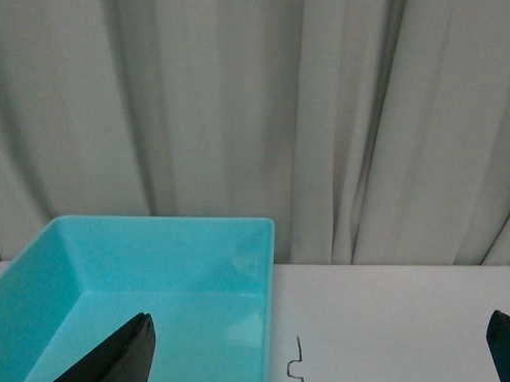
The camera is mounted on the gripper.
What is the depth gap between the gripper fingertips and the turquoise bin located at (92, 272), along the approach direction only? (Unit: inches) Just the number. 12.5
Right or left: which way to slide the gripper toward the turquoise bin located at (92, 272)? left
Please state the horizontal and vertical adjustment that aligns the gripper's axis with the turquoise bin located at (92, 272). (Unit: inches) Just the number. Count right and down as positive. -8.9, 8.5
